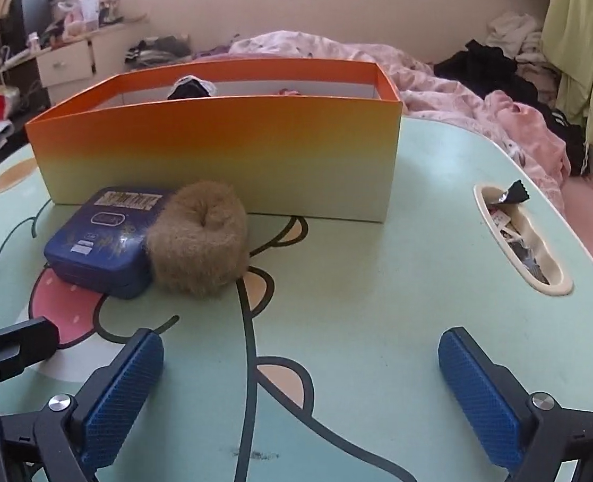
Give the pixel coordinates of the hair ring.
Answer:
(200,242)

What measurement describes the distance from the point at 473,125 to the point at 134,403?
55.2 centimetres

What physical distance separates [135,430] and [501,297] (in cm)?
16.6

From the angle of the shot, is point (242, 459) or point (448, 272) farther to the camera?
point (448, 272)

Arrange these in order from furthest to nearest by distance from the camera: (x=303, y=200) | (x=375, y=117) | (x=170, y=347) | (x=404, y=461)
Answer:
(x=303, y=200) > (x=375, y=117) > (x=170, y=347) > (x=404, y=461)

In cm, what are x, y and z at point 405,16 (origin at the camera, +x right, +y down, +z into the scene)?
(43.1, -89.2, 102.9)

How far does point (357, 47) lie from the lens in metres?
0.77

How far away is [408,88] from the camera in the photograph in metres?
0.64

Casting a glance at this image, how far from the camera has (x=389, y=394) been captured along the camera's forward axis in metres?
0.10

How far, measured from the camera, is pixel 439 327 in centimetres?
12.5

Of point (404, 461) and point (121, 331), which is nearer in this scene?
point (404, 461)

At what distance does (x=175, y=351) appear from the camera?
0.387 feet

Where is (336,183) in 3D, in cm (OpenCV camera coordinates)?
(2.1, -2.9, 16.6)

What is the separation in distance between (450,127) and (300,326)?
0.28 metres

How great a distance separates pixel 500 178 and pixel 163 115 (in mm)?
244

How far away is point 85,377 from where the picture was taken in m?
0.10

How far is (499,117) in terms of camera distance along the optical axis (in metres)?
0.54

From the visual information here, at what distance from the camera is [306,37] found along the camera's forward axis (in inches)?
26.72
